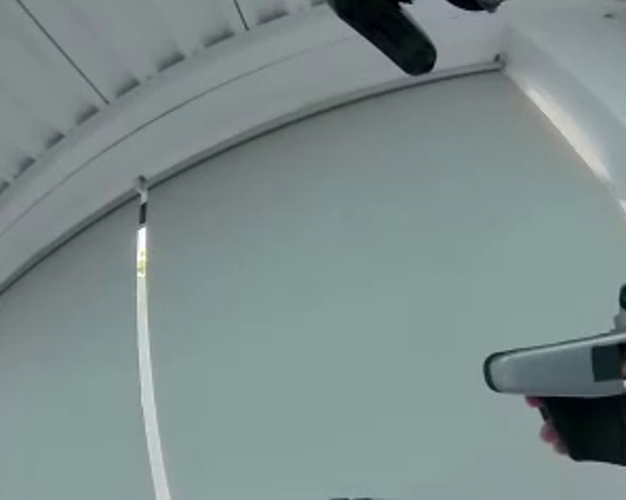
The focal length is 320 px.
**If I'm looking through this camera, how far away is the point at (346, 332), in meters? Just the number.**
0.88

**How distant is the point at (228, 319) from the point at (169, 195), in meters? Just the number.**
0.74

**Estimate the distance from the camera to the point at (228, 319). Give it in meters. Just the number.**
1.01

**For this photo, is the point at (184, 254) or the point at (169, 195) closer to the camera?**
point at (184, 254)

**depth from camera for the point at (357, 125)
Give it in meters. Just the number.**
1.34

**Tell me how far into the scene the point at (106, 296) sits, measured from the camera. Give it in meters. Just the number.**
1.25

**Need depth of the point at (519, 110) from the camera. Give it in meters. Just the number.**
1.21

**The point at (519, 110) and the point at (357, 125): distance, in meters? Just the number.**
0.68

